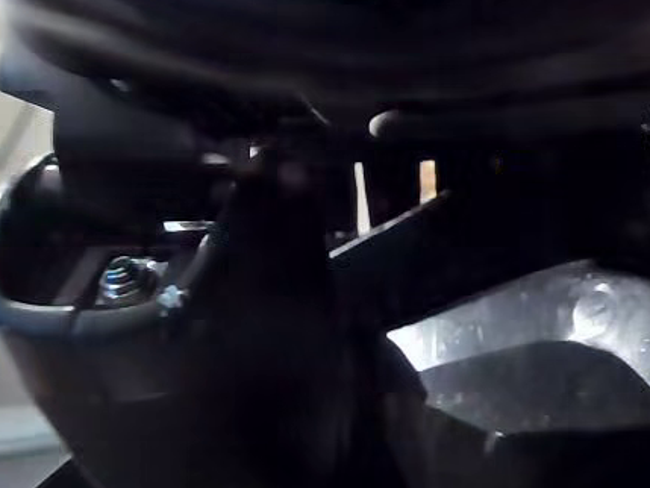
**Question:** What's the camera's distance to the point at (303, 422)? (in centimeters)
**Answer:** 6.5 centimeters.

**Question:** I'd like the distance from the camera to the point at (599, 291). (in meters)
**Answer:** 0.061 meters.

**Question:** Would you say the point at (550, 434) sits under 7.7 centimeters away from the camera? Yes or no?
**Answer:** Yes.

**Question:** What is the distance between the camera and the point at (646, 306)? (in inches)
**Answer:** 2.2 inches.

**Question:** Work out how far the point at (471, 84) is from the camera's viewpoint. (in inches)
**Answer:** 1.9 inches.

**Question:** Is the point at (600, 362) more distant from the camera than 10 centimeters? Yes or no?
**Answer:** No.

